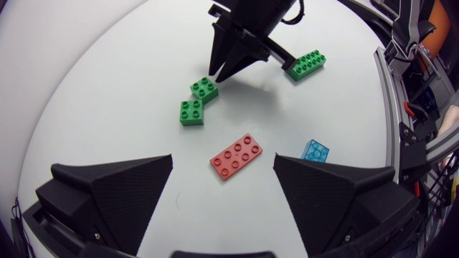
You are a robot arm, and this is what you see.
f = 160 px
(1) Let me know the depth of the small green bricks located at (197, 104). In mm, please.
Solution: 224 mm
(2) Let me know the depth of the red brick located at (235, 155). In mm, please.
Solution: 200 mm
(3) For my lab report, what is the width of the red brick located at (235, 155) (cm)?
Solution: 3.2 cm
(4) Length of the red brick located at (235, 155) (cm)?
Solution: 6.2 cm
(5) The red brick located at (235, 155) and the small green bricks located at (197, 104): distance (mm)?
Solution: 87 mm
